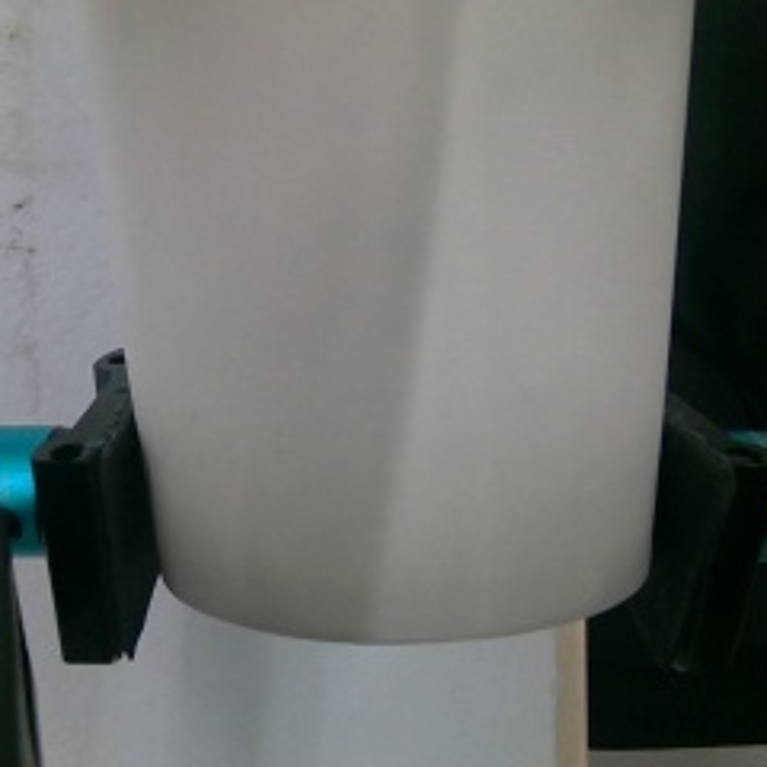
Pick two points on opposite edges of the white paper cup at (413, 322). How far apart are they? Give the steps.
Physical size ≈ 6.0 cm
Opposite edges: (129, 322), (669, 322)
Apparent size = 669 − 129 = 540 px
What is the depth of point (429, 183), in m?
0.064
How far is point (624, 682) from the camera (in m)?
0.376
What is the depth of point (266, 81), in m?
0.063
